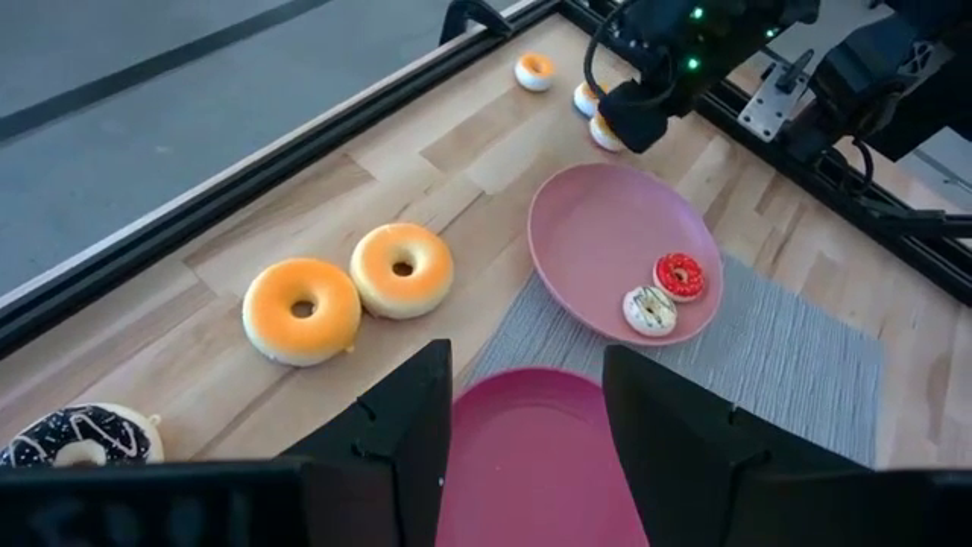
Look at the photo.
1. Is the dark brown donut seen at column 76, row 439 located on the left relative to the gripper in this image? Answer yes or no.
Yes
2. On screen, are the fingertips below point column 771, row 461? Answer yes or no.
No
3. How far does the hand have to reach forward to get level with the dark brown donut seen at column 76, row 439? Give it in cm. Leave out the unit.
13.6
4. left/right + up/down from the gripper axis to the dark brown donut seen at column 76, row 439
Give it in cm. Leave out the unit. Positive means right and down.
(-25.1, 13.0)
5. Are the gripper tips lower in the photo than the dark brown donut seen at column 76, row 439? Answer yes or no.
No
